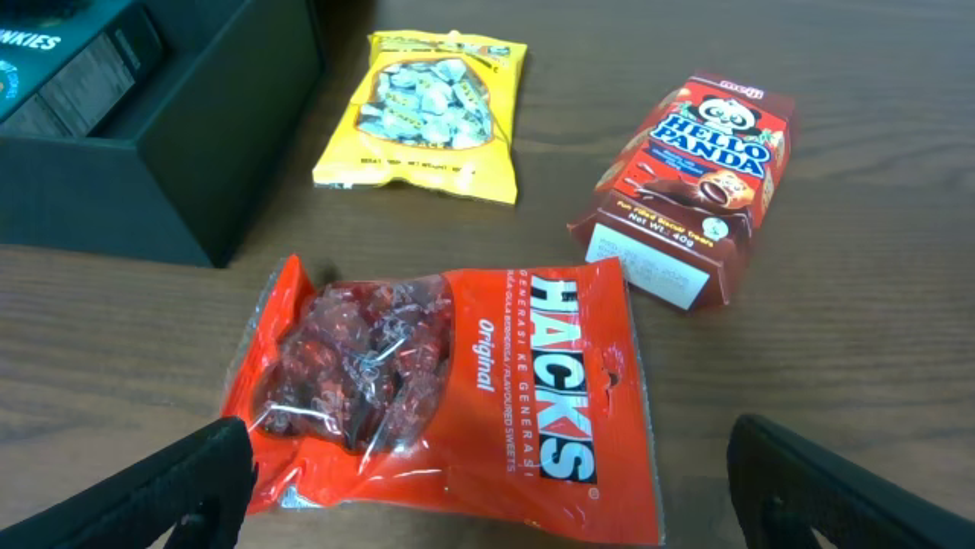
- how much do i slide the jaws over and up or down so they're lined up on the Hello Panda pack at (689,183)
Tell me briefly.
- Slide 9.7 centimeters right and 1.2 centimeters up.
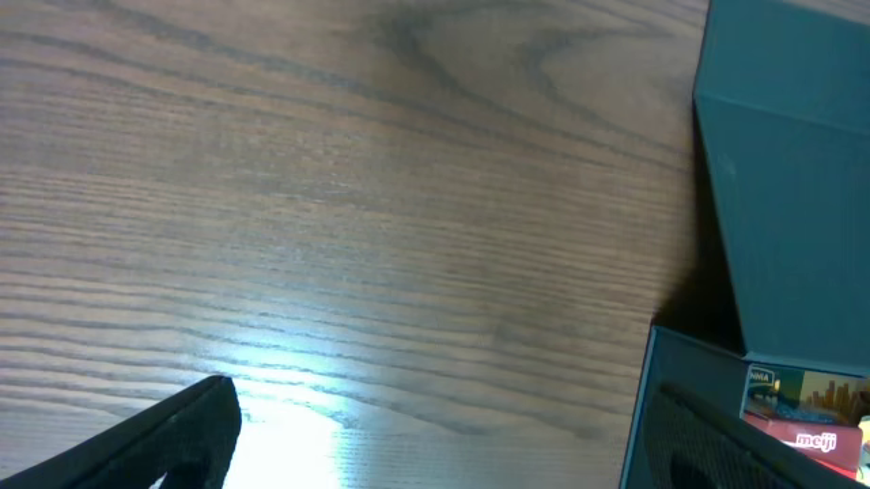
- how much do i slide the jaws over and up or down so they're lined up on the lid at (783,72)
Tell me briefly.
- Slide 25.0 centimeters right and 4.5 centimeters up.
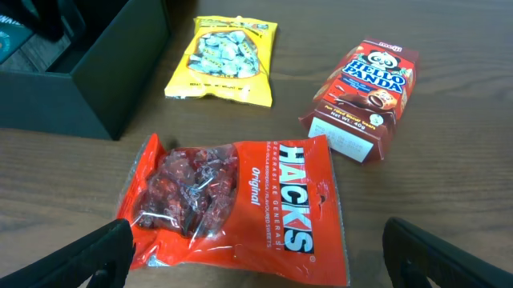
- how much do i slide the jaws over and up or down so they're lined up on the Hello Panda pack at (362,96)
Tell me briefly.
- Slide 9.7 centimeters right and 1.2 centimeters up.
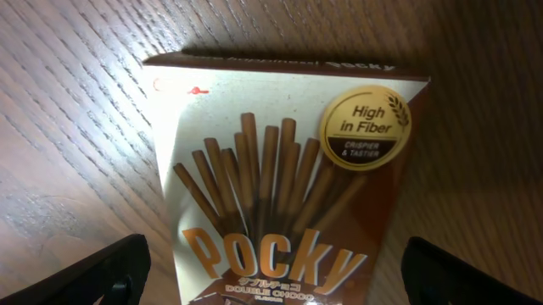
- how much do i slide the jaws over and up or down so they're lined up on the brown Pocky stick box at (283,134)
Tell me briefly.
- Slide 0.4 centimeters right and 4.3 centimeters up.
